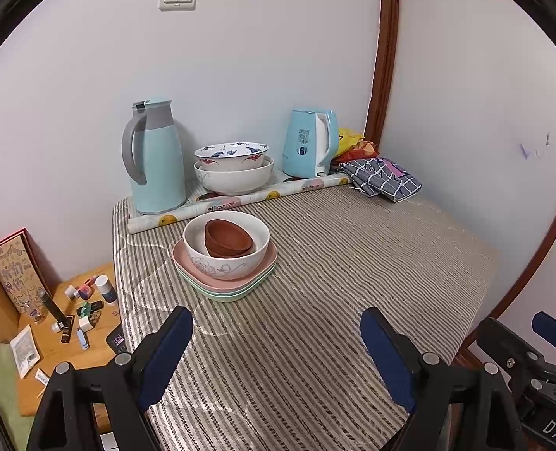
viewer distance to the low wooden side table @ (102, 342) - 36.4 centimeters.
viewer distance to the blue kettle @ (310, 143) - 63.0 centimeters.
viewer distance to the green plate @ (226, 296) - 29.7 centimeters.
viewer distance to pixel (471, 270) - 43.1 centimeters.
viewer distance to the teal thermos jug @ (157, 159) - 42.0 centimeters.
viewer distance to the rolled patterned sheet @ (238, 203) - 51.9 centimeters.
